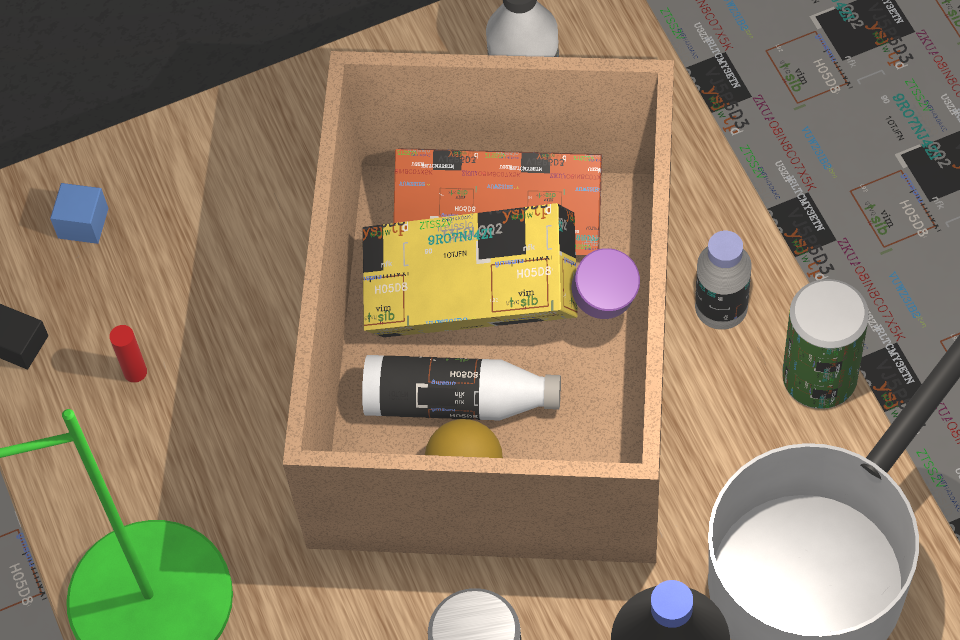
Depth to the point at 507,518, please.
around 2.05 meters
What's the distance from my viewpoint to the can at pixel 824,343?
around 2.07 meters
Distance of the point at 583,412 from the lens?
around 2.18 meters
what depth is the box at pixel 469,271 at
around 2.15 meters
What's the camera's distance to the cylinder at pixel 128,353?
around 2.17 meters
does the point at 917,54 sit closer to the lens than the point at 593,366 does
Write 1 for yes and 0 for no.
0
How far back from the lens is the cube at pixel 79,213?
around 2.26 meters
